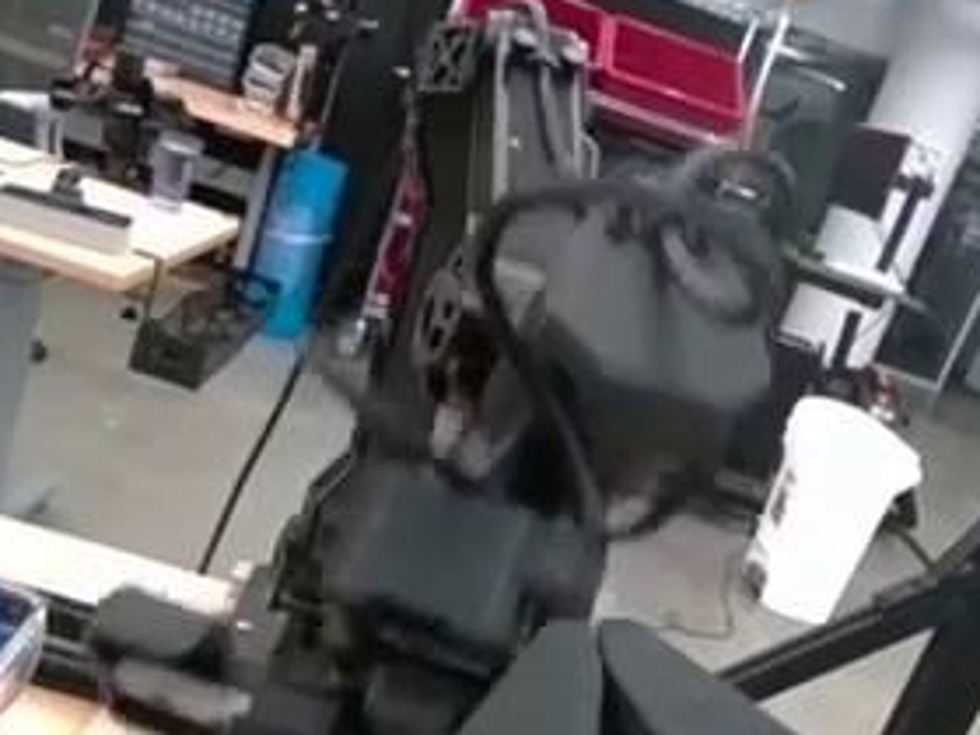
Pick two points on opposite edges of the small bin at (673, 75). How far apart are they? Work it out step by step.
Real size ~ 50.9 cm
Edge pixels: (609, 56), (745, 101)
Size in pixels = sqrt((745 - 609)**2 + (101 - 56)**2) = 143 px
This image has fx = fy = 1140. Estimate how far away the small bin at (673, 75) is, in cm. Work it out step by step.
Distance = focal length * real size / size in pixels = 1140 * 50.9 / 143 = 405.8 cm
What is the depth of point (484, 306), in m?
0.330
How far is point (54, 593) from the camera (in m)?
0.718
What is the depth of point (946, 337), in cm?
495.4
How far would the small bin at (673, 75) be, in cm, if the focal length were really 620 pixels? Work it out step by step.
Distance = focal length * real size / size in pixels = 620 * 50.9 / 143 = 220.7 cm
